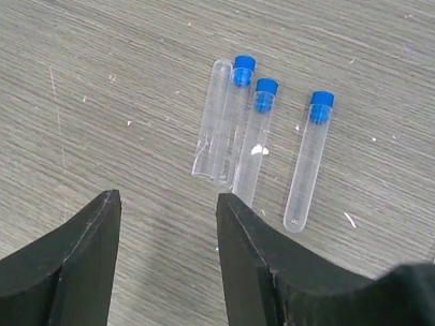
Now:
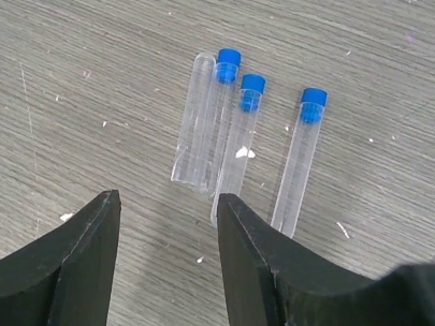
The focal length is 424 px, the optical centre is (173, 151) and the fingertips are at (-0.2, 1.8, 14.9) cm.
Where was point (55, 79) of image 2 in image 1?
[82, 82]
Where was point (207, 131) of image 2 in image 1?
[225, 130]
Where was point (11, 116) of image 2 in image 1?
[40, 115]
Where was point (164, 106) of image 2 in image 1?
[185, 107]
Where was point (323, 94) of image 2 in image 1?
[331, 97]
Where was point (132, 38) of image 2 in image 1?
[154, 45]
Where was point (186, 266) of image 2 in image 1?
[205, 253]
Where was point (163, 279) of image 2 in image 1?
[184, 265]
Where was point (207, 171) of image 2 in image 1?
[226, 166]
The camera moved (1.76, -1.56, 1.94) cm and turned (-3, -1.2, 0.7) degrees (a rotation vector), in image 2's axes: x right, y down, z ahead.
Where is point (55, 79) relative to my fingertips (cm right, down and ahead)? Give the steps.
Same point in image 1: (82, 82)
Lens distortion: small
Corrected for the turn = (82, 82) rotated by (3, 1.2, -0.7) degrees = (89, 60)
Parallax in x = 89 - 55 = 34 px
Pixels from centre = 89 - 173 = -84 px
Depth = (focal length * move right - pixels from centre * move ahead) / parallax = (424 * 1.76 - (-84) * 1.94) / 34 = (746.24 - (-162.96)) / 34 = 909.2 / 34 = 26.7 cm
Right of the camera = (x - centre x) * depth / focal length = (55 - 173) * 26.7 / 424 = -7.4 cm
Down from the camera = (y - centre y) * depth / focal length = (79 - 151) * 26.7 / 424 = -4.5 cm
From the fingertips = (right, down, depth) - fingertips = (-7.4, -4.5, 26.7) - (-0.2, 1.8, 14.9) = (-7.2, -6.3, 11.8) cm
Would the fingertips close on that exact spot? no
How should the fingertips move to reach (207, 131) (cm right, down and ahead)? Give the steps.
Same point in image 1: (225, 130)
Lens distortion: small
Corrected for the turn = (225, 130) rotated by (3, 1.2, -0.7) degrees = (234, 107)
Parallax in x = 234 - 207 = 27 px
Pixels from centre = 234 - 173 = 61 px
Depth = (focal length * move right - pixels from centre * move ahead) / parallax = (424 * 1.76 - 61 * 1.94) / 27 = (746.24 - 118.34) / 27 = 627.9 / 27 = 23.3 cm
Right of the camera = (x - centre x) * depth / focal length = (207 - 173) * 23.3 / 424 = 1.9 cm
Down from the camera = (y - centre y) * depth / focal length = (131 - 151) * 23.3 / 424 = -1.1 cm
From the fingertips = (right, down, depth) - fingertips = (1.9, -1.1, 23.3) - (-0.2, 1.8, 14.9) = (2.1, -2.9, 8.4) cm
Would the fingertips close on that exact spot? no
